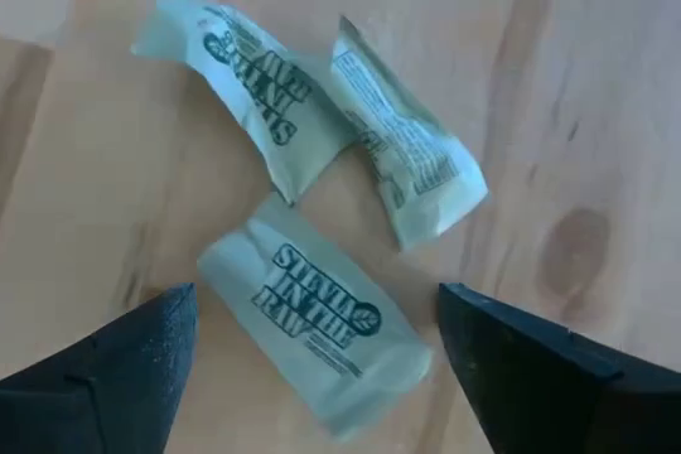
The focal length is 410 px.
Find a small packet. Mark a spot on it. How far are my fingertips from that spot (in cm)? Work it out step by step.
Where the fingertips would meet: at (323, 298), depth ≈ 10.9 cm
Small packet: at (320, 317), depth ≈ 9.8 cm
Forward = object depth − fingertip depth = 9.8 − 10.9 = -1.1 cm
Right of the fingertips ≈ -0.2 cm
Down from the fingertips ≈ 0.3 cm
Total distance = √(forward² + right² + down²) = √((-1.1)² + (-0.2)² + 0.3²) = 1.2 cm
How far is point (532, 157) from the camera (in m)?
0.105
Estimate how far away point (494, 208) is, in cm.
10.4
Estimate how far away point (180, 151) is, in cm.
10.5
